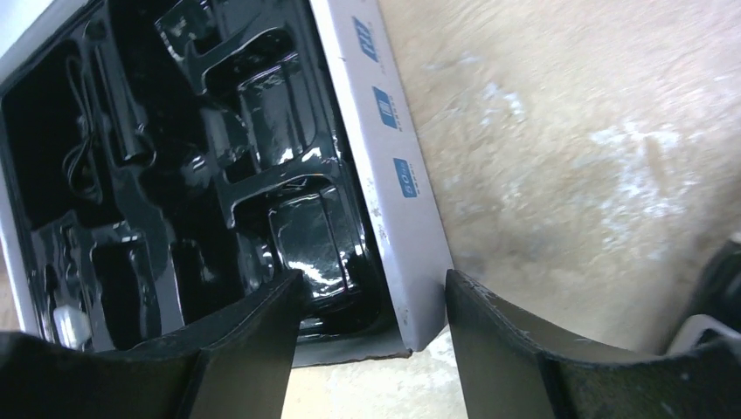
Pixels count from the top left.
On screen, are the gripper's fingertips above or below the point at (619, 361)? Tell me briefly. The gripper's fingertips appear above the point at (619, 361) in the image.
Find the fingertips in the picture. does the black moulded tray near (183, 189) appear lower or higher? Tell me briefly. In the picture, the black moulded tray near (183, 189) appears higher than the fingertips.
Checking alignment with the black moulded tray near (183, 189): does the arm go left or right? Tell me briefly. Left, that's it.
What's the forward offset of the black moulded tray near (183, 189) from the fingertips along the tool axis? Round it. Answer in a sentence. The black moulded tray near (183, 189) is 2 inches ahead.
